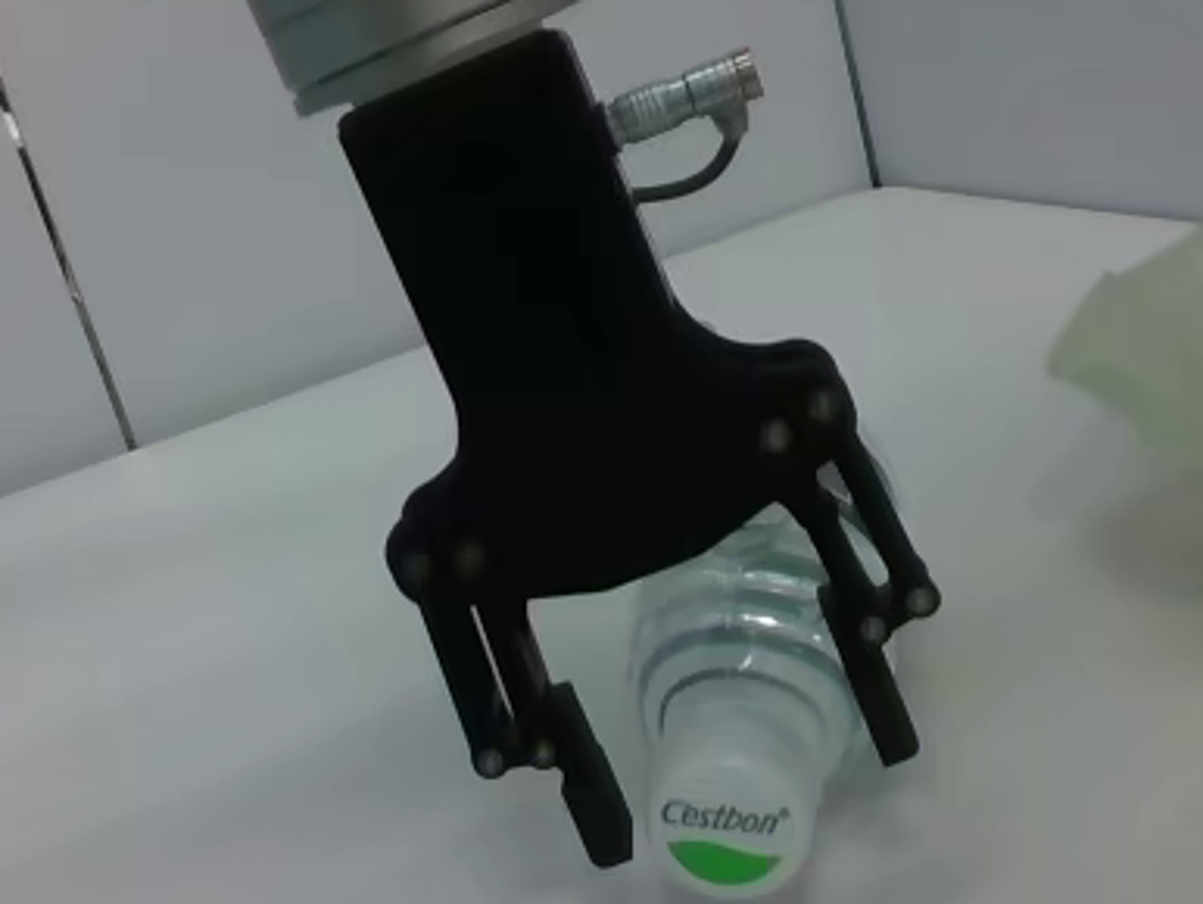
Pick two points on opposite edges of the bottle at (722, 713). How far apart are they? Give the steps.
True size ≈ 4.4 cm
Opposite edges: (640, 723), (851, 698)
Apparent size = √((851 − 640)² + (723 − 698)²) = 212 px
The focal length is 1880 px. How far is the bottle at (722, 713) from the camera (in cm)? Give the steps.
Distance from the camera = focal length × true size ÷ apparent size = 1880 × 4.4 ÷ 212 = 39.0 cm
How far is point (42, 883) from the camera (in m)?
0.481
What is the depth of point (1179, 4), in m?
0.732
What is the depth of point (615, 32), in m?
0.921
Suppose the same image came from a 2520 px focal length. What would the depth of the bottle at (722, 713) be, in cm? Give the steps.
Distance from the camera = focal length × true size ÷ apparent size = 2520 × 4.4 ÷ 212 = 52.3 cm
